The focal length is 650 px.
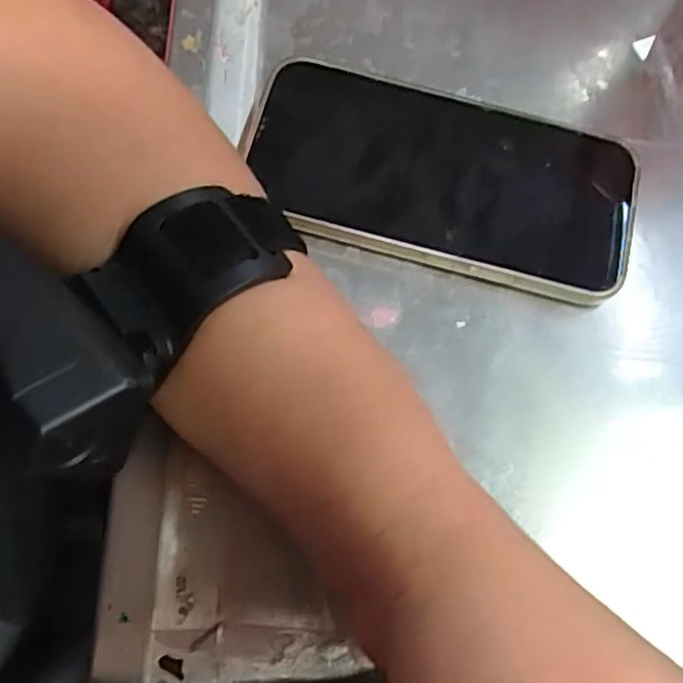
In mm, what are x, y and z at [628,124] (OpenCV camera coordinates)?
(132, -100, 300)

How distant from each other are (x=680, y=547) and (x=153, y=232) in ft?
0.715

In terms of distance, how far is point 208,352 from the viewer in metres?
0.175

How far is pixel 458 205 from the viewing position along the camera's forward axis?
26.1 centimetres

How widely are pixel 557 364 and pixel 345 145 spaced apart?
122 mm

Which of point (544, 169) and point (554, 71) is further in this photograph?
point (554, 71)

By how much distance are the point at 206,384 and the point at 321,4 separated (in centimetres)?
20.9

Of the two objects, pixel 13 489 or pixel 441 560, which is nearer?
pixel 441 560

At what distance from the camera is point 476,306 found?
10.31 inches

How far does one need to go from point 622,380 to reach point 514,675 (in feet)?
0.534

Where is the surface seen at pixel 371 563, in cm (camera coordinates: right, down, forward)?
(0.7, 5.2, 15.4)

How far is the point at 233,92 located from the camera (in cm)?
28.2

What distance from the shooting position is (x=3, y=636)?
0.257m

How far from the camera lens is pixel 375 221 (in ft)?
0.833

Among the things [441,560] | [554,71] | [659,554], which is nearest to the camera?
[441,560]

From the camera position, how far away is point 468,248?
25.5cm

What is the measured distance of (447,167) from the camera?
10.51 inches

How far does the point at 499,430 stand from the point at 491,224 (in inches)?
3.21

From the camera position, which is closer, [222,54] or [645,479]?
[645,479]

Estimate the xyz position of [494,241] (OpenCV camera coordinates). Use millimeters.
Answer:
(61, -40, 259)

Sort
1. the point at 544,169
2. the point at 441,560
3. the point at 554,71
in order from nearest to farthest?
the point at 441,560 → the point at 544,169 → the point at 554,71

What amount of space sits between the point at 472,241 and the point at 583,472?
99 mm

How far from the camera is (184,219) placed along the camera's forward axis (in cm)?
18.1
